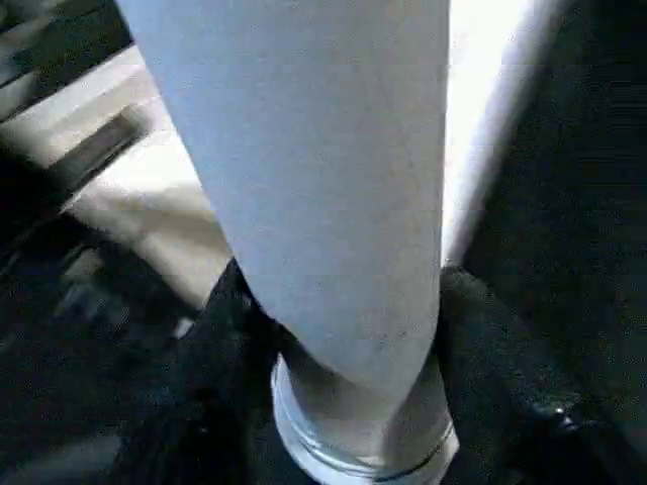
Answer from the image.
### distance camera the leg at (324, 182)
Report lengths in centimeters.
Around 5.7 centimeters.

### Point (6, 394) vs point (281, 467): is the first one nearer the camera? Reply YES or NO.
NO.

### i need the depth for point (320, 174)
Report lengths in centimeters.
Around 5.6 centimeters.

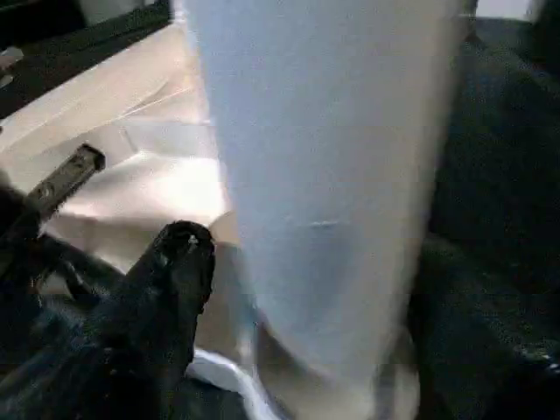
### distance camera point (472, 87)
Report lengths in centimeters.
Around 36.0 centimeters.

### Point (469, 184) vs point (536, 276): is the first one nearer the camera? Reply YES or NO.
NO.

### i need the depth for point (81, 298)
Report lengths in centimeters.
Around 19.2 centimeters.

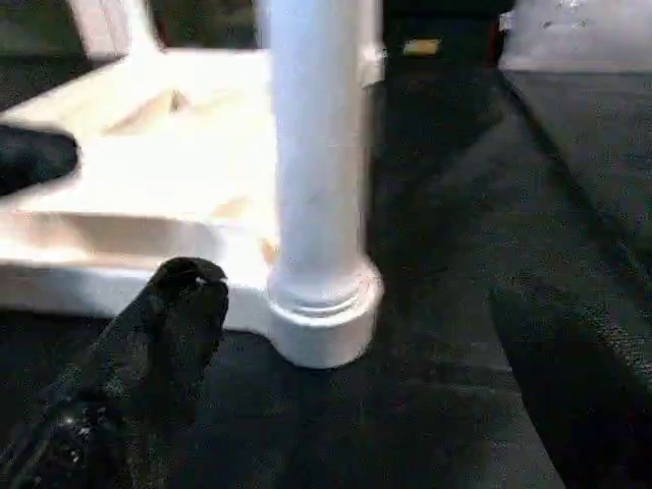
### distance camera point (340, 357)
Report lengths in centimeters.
Around 20.5 centimeters.

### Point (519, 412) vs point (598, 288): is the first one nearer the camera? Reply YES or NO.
YES.

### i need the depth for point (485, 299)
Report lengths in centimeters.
Around 25.4 centimeters.

